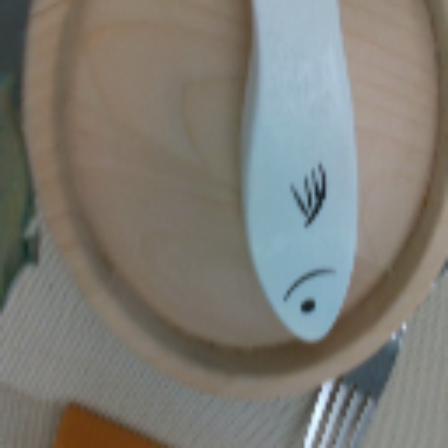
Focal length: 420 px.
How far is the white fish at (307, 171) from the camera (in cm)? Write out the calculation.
Physical span ≈ 3.2 cm
Edges: (243, 171), (355, 171)
Apparent span = 355 - 243 = 112 px
Distance = focal length × physical span / apparent span = 420 × 3.2 / 112 = 12.0 cm
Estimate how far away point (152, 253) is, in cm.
14.4
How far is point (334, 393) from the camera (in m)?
0.174
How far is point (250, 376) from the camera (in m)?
0.153
